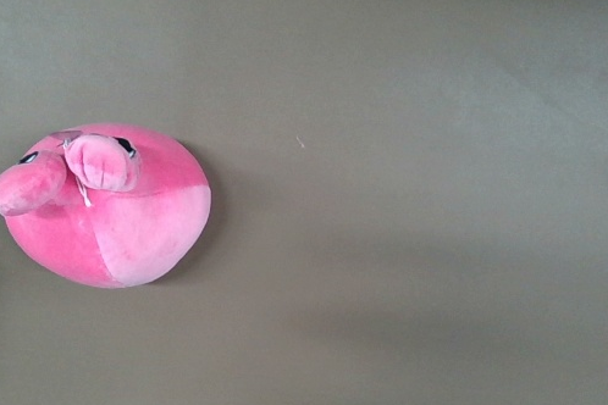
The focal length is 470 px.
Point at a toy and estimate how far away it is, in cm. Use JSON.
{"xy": [104, 203], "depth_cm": 37.6}
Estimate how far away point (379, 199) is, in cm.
51.8
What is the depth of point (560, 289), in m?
0.543
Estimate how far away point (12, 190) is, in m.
0.326
